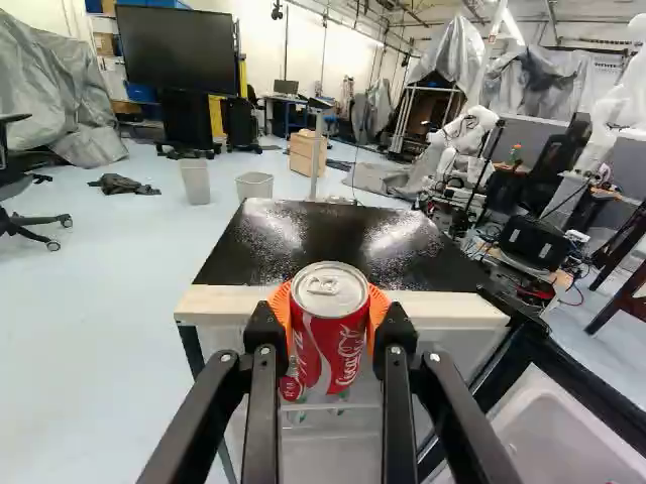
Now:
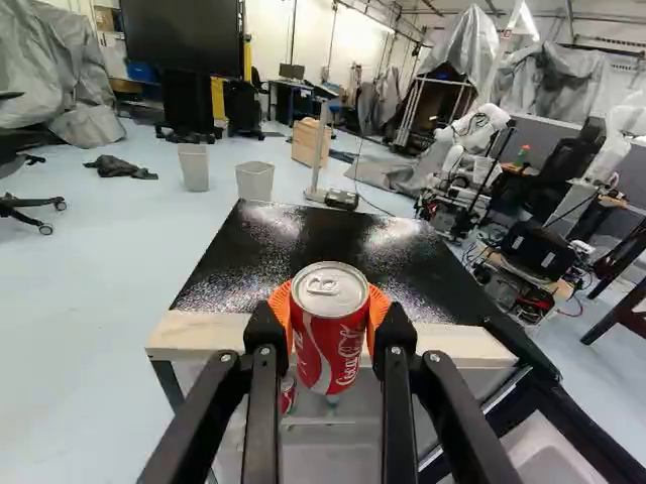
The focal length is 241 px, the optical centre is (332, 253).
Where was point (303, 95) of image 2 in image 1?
[298, 109]
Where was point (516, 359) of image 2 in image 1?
[507, 318]
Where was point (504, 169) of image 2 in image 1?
[496, 168]
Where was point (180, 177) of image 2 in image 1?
[182, 192]
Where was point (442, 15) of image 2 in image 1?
[428, 26]
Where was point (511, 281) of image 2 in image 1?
[510, 275]
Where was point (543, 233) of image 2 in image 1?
[538, 225]
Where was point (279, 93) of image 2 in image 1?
[274, 108]
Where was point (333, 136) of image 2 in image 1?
[329, 146]
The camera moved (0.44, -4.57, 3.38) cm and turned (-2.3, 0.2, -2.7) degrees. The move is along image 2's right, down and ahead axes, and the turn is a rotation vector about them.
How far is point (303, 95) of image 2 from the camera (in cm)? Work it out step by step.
Same point in image 1: (298, 109)
Lens distortion: small
Without the rotation = (298, 109) rotated by (2.3, -0.2, 2.7) degrees = (303, 94)
Shift in y = 94 - 95 = -1 px, too small to triangulate
Estimated depth ≈ 640.6 cm
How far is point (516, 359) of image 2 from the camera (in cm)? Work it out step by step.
Same point in image 1: (507, 318)
Lens distortion: small
Without the rotation = (507, 318) rotated by (2.3, -0.2, 2.7) degrees = (501, 316)
Shift in y = 316 - 359 = -43 px
Pixels from centre = 316 - 253 = 63 px
Depth = (focal length · move down - pixels from centre · move ahead) / shift = (241 · (-4.57) - 63 · 3.38) / (-43) = (-1101.37 - 212.94) / (-43) = -1314.31 / (-43) = 30.6 cm
